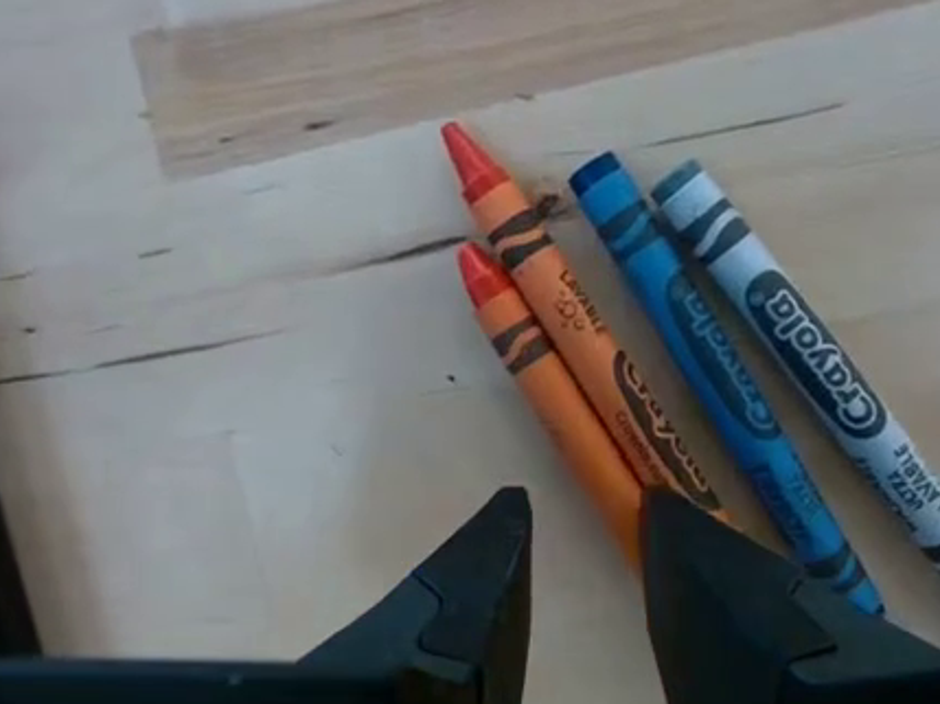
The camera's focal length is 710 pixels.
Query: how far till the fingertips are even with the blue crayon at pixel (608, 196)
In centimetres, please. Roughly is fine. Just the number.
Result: 1
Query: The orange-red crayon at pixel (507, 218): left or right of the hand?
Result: left
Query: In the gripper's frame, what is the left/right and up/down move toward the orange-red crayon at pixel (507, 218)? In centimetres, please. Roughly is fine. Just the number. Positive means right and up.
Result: (-1, 4)
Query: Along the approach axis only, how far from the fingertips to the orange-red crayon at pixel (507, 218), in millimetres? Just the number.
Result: 13
